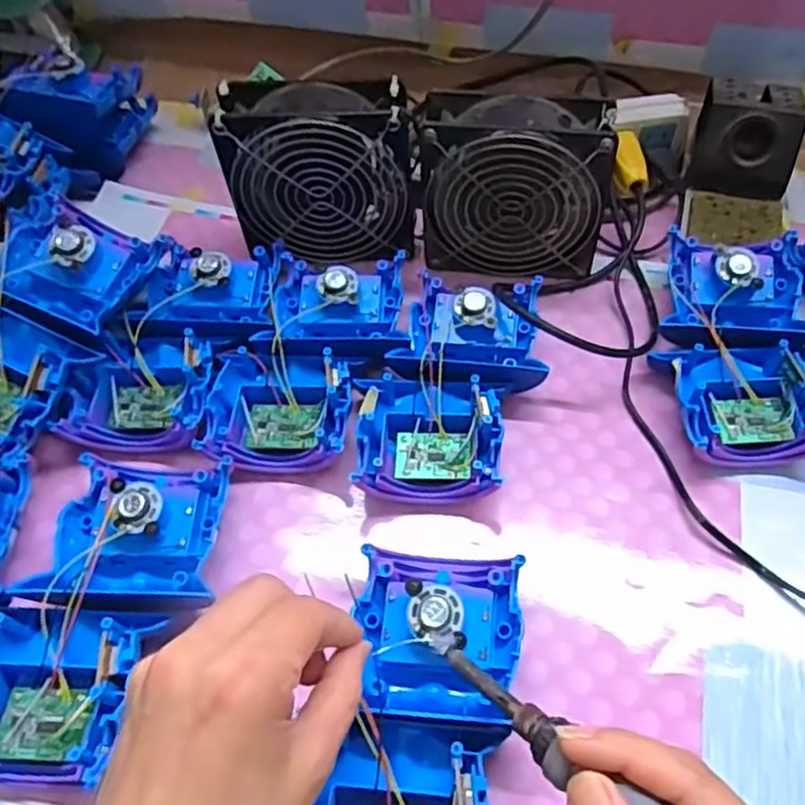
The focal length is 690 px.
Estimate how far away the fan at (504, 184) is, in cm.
46.7
